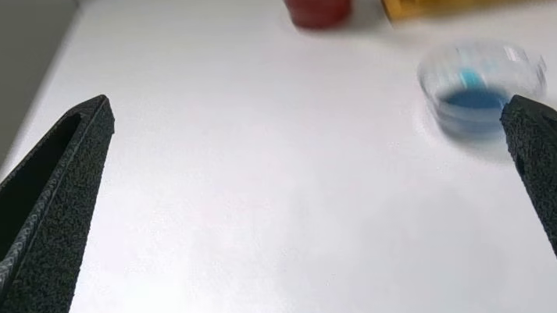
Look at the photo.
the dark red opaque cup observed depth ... 0.524 m
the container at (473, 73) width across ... 0.091 m
